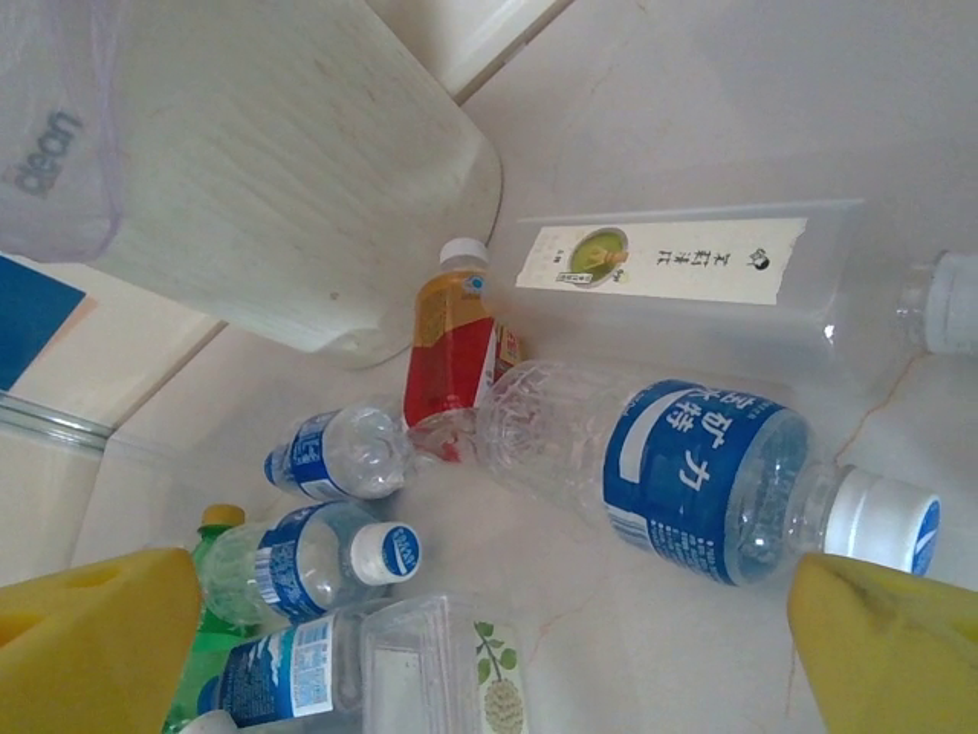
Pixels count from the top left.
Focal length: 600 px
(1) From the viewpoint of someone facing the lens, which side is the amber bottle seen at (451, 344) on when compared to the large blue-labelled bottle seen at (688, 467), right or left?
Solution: Right
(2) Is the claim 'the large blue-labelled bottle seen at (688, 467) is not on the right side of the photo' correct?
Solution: No
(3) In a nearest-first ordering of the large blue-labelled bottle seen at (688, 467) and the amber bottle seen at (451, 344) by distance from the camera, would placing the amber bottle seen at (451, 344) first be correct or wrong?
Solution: Wrong
